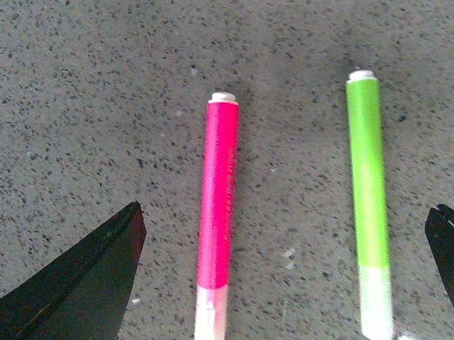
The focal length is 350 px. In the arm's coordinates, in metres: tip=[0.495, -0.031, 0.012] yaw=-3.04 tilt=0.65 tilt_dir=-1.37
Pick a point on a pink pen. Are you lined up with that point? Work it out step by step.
Pink pen: at (222, 114)
Spot straight below the gripper: (276, 199)
Gap right in the image ≈ -0.027 m
Gap up in the image ≈ 0.041 m
Image right, in the arm's axes = (cos(yaw), sin(yaw)) = (cos(-3.04), sin(-3.04)) = (-0.995, -0.101)
Image up, in the arm's axes = (-sin(yaw), cos(yaw)) = (0.101, -0.995)
Move = gap right × image right + gap up × image up = -0.027 × (-0.995, -0.101) + 0.041 × (0.101, -0.995) = (0.031, -0.038) m
Target = tip + move = (0.495, -0.031) + (0.031, -0.038) = (0.526, -0.069) m
Length of the move = √(0.031² + (-0.038)²) = 0.049 m
Lined up (within 0.02 m)? 0.049 ≥ 0.02, so no
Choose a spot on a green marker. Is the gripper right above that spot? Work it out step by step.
Green marker: at (363, 88)
Spot straight below the gripper: (276, 199)
Gap right in the image ≈ 0.042 m
Gap up in the image ≈ 0.055 m
Image right, in the arm's axes = (cos(yaw), sin(yaw)) = (cos(-3.04), sin(-3.04)) = (-0.995, -0.101)
Image up, in the arm's axes = (-sin(yaw), cos(yaw)) = (0.101, -0.995)
Move = gap right × image right + gap up × image up = 0.042 × (-0.995, -0.101) + 0.055 × (0.101, -0.995) = (-0.036, -0.059) m
Target = tip + move = (0.495, -0.031) + (-0.036, -0.059) = (0.459, -0.090) m
Length of the move = √((-0.036)² + (-0.059)²) = 0.069 m
Lined up (within 0.02 m)? 0.069 ≥ 0.02, so no
